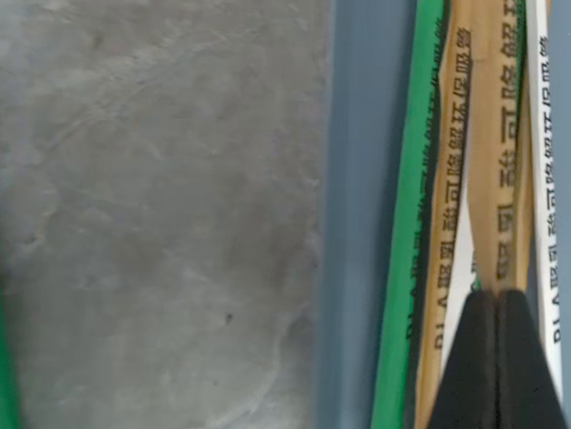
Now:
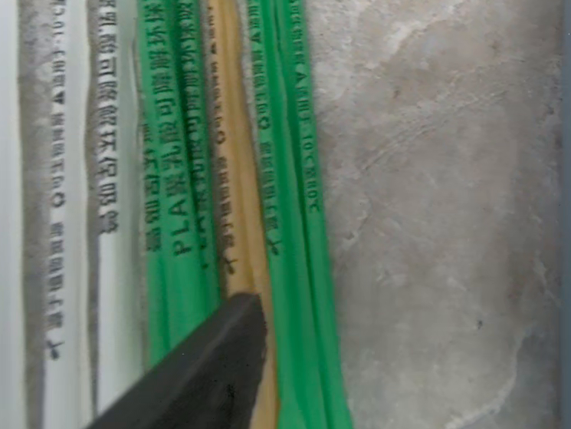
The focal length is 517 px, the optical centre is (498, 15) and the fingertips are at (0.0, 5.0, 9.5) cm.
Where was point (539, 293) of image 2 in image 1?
[311, 269]
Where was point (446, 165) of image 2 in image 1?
[178, 130]
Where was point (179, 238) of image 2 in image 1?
out of view
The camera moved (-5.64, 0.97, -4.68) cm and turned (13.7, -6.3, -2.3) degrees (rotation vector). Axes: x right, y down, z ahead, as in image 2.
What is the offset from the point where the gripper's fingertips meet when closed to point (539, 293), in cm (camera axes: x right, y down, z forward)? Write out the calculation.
Same point in image 1: (311, 269)
Lens distortion: small
Corrected for the turn = (311, 269) rotated by (-13.7, 6.3, 2.3) degrees = (335, 424)
Shift in x = 335 − 539 = -204 px
Pixels from centre = 335 − 498 = -163 px
Depth = (focal length × move right − pixels from centre × move ahead) / shift = (517 × (-5.64) − (-163) × (-4.68)) / (-204) = (-2915.88 − 762.84) / (-204) = -3678.72 / (-204) = 18.0 cm
Right of the camera ≈ 1.4 cm
Down from the camera ≈ 9.0 cm
Offset = (right, down, depth) − fingertips = (1.4, 9.0, 18.0) − (0.0, 5.0, 9.5) = (1.4, 4.0, 8.5) cm
Would closing now pinch that exact spot? no
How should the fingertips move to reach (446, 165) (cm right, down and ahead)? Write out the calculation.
Same point in image 1: (178, 130)
Lens distortion: small
Corrected for the turn = (178, 130) rotated by (-13.7, 6.3, 2.3) degrees = (223, 245)
Shift in x = 223 − 446 = -223 px
Pixels from centre = 223 − 498 = -275 px
Depth = (focal length × move right − pixels from centre × move ahead) / shift = (517 × (-5.64) − (-275) × (-4.68)) / (-223) = (-2915.88 − 1287) / (-223) = -4202.88 / (-223) = 18.8 cm
Right of the camera ≈ -1.9 cm
Down from the camera ≈ 5.1 cm
Offset = (right, down, depth) − fingertips = (-1.9, 5.1, 18.8) − (0.0, 5.0, 9.5) = (-1.9, 0.1, 9.3) cm
Would closing now pinch that exact spot? no
